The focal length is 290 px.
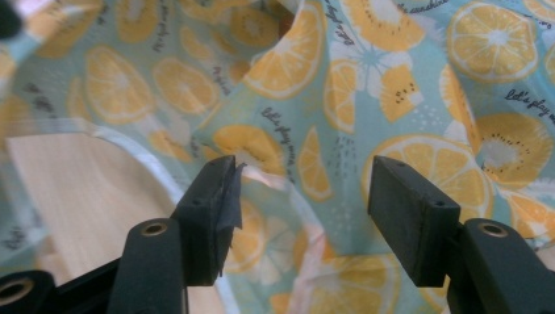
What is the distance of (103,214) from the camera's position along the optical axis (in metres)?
0.189

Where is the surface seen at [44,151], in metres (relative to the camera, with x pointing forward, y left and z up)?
(0.211, 0.174, 0.004)

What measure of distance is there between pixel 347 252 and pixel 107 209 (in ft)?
0.530

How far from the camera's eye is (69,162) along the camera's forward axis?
0.688ft

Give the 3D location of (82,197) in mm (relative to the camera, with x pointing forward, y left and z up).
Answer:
(195, 134, -28)

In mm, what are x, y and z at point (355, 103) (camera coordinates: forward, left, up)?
(140, -39, 27)

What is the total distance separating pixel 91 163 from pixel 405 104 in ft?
0.708

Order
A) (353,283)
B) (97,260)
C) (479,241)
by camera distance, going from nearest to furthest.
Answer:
(479,241) < (353,283) < (97,260)

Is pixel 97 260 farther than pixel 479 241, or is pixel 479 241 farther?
pixel 97 260

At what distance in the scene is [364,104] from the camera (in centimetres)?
14.3

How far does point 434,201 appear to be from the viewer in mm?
71

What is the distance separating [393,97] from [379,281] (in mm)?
89

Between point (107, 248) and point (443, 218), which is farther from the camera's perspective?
point (107, 248)

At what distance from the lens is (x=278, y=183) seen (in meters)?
0.134

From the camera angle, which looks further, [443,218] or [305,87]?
[305,87]

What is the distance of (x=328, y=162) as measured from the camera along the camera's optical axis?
13.3 cm

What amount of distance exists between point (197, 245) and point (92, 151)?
19.2cm

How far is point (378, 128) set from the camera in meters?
0.144

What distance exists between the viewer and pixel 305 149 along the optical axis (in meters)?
0.135

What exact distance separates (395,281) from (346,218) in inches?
1.21

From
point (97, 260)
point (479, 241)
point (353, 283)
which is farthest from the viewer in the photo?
point (97, 260)

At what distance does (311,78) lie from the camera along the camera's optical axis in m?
0.136
